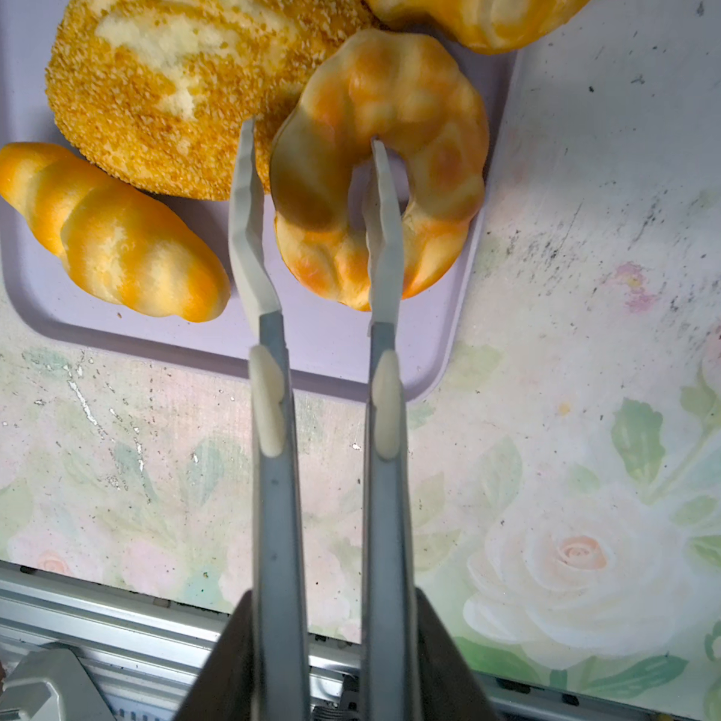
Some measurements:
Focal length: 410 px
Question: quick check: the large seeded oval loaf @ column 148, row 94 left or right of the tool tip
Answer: left

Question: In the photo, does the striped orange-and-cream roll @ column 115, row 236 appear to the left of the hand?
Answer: yes

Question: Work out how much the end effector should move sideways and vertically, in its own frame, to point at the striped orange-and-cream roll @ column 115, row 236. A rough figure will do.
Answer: 10 centimeters left, 6 centimeters up

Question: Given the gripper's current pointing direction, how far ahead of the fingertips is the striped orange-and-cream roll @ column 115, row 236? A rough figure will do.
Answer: ~14 centimeters

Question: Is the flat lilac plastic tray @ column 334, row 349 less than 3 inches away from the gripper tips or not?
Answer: no

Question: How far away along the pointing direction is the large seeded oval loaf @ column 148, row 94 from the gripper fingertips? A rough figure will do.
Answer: ~14 centimeters

